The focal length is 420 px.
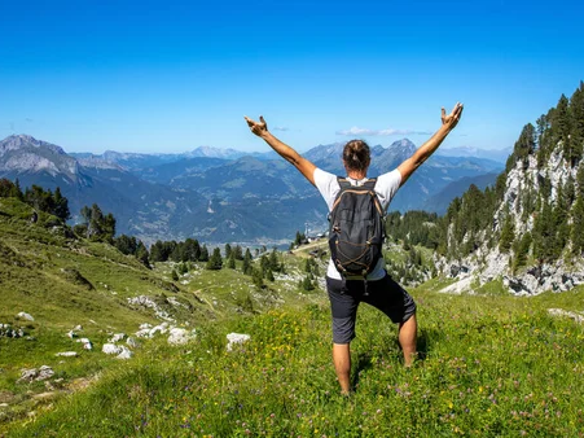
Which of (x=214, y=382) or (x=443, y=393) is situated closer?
(x=443, y=393)

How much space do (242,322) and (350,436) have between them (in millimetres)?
7351

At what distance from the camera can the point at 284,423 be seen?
524 cm

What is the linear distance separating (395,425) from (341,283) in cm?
196

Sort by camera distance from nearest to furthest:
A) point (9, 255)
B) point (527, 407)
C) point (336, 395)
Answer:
point (527, 407) < point (336, 395) < point (9, 255)

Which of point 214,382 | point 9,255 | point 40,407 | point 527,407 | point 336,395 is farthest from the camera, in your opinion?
point 9,255

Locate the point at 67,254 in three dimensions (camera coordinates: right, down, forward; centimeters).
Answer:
(-3081, 491, 5950)

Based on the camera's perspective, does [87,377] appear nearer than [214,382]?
No

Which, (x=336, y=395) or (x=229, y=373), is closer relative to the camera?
(x=336, y=395)

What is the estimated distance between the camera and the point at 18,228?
64196 millimetres

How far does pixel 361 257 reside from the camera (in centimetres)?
565

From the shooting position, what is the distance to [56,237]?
66232mm

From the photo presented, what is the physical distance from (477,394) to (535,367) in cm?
203

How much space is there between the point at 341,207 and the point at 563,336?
5.43m

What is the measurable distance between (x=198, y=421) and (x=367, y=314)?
6829 mm

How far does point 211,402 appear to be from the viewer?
630 centimetres

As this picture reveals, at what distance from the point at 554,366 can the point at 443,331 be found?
2238 millimetres

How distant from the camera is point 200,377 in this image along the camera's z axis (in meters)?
7.98

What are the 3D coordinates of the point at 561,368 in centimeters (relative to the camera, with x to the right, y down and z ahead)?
(431, 239, 654)

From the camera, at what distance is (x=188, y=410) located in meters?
6.31

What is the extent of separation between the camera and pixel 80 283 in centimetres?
4518

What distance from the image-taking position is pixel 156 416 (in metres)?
6.51

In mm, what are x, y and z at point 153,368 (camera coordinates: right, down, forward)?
(-2769, 3004, 8588)
